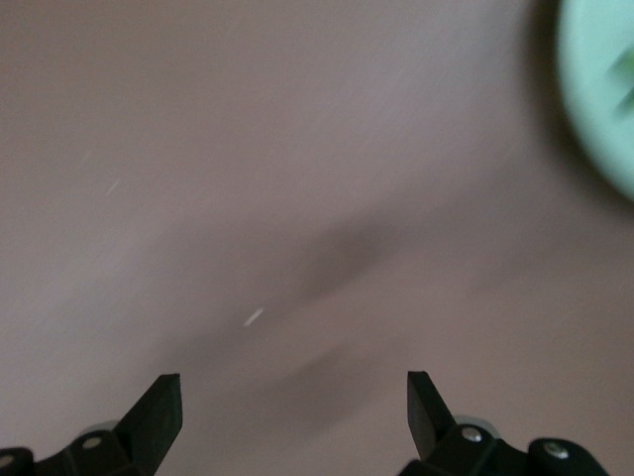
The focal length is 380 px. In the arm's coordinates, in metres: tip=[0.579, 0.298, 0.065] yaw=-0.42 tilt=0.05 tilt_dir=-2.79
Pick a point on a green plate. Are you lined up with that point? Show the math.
Green plate: pixel (595, 44)
Going straight down, the gripper lands at: (304, 322)
Error right in the image ≈ 0.153 m
Error up in the image ≈ 0.151 m
Image right, in the arm's axes = (cos(yaw), sin(yaw)) = (cos(-0.42), sin(-0.42)) = (0.913, -0.408)
Image up, in the arm's axes = (-sin(yaw), cos(yaw)) = (0.408, 0.913)
Move = error right × image right + error up × image up = 0.153 × (0.913, -0.408) + 0.151 × (0.408, 0.913) = (0.201, 0.075) m
Goal = tip + move = (0.579, 0.298) + (0.201, 0.075) = (0.780, 0.373) m
Length of the move = √(0.201² + 0.075²) = 0.215 m
Lined up (within 0.02 m)? 0.215 ≥ 0.02, so no
